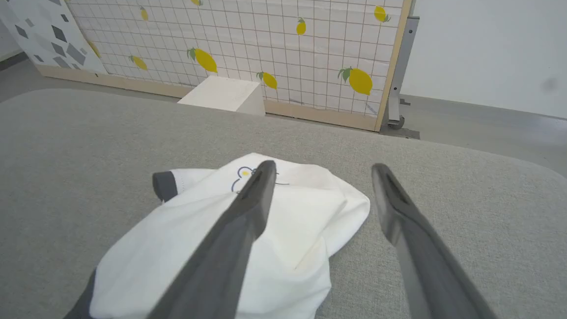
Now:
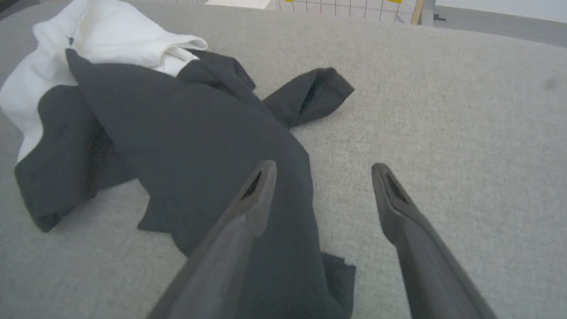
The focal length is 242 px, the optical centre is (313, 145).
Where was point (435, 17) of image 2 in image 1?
[401, 102]
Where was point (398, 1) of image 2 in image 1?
[367, 93]
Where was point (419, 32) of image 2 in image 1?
[375, 147]
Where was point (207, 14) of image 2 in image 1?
[196, 120]
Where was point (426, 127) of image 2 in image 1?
[376, 246]
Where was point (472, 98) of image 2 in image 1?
hidden
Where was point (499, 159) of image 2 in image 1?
hidden
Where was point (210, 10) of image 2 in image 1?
[199, 114]
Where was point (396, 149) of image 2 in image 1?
[349, 270]
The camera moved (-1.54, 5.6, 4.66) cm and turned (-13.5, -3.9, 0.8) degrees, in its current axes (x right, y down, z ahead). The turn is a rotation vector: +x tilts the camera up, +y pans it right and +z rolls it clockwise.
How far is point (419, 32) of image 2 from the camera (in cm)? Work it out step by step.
Match in image 1: (375, 147)
Lens distortion: small
Without the rotation = (375, 147) rotated by (13.5, 3.9, -0.8) degrees = (395, 87)
Parallax in y = 87 - 32 = 55 px
Pixels from centre = 87 - 145 = -58 px
Depth = (focal length · move down - pixels from centre · move ahead) / parallax = (242 · 5.6 - (-58) · 4.66) / 55 = (1355.2 - (-270.28)) / 55 = 1625.48 / 55 = 29.6 cm
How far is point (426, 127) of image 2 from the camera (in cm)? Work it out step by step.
Match in image 1: (376, 246)
Lens distortion: small
Without the rotation = (376, 246) rotated by (13.5, 3.9, -0.8) degrees = (390, 184)
Parallax in y = 184 - 127 = 57 px
Pixels from centre = 184 - 145 = 39 px
Depth = (focal length · move down - pixels from centre · move ahead) / parallax = (242 · 5.6 - 39 · 4.66) / 57 = (1355.2 - 181.74) / 57 = 1173.46 / 57 = 20.6 cm
